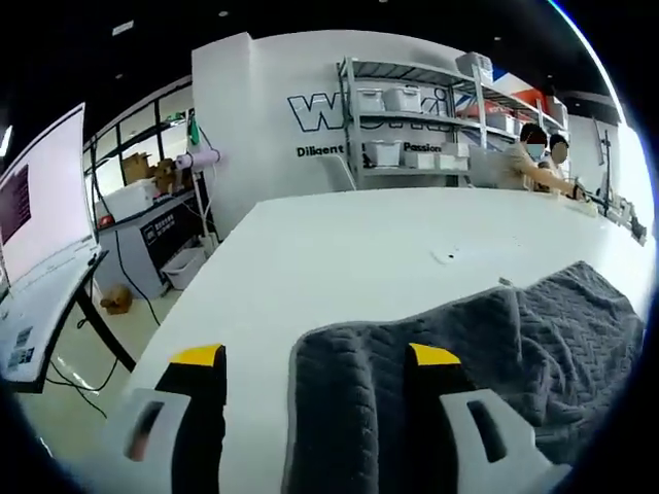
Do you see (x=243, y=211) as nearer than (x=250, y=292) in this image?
No

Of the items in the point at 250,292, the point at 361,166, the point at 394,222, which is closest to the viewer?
the point at 250,292

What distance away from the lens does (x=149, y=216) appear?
139.7 centimetres

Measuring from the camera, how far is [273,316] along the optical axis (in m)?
0.267

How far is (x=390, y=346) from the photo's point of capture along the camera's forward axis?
0.185 metres

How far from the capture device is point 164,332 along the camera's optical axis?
234 millimetres

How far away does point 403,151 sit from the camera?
2.632m

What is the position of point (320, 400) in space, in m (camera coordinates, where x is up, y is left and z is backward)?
(-0.119, 0.003, -0.140)

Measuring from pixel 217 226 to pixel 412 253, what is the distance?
2.727 m

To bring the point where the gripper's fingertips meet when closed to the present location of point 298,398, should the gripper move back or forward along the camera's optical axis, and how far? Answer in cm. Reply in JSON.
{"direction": "forward", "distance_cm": 2.4}

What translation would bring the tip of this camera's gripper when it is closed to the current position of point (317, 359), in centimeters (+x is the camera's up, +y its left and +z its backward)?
(-5.1, 0.4, -5.7)

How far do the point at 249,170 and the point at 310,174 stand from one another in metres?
0.776

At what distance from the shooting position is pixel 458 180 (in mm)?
2434

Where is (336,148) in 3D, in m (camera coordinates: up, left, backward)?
(1.278, -0.152, -2.579)

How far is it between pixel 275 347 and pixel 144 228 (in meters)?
1.835

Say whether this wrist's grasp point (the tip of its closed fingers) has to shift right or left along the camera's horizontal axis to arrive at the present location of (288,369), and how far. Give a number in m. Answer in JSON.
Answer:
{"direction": "left", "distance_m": 0.031}

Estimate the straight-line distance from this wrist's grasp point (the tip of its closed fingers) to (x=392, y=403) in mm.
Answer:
88

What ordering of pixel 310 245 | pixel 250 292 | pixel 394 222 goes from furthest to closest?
1. pixel 394 222
2. pixel 310 245
3. pixel 250 292

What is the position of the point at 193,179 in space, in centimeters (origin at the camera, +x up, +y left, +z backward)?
(74.7, 142.2, -196.4)

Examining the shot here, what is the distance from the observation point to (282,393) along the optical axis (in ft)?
0.550

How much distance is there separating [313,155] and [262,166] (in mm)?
662

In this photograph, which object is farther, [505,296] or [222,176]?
[222,176]

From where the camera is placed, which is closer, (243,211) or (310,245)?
(310,245)

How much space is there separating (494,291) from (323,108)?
283.2cm

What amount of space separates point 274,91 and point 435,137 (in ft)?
7.562

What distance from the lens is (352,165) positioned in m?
2.410

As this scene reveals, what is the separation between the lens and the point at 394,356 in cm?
17.1
